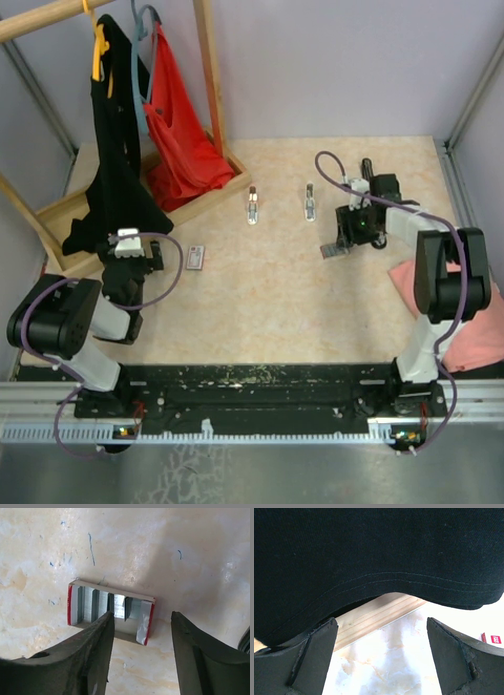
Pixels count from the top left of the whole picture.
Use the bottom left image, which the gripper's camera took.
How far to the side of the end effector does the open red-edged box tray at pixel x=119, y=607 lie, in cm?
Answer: left: 2.0
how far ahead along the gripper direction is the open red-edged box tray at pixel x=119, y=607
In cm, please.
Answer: 1.3
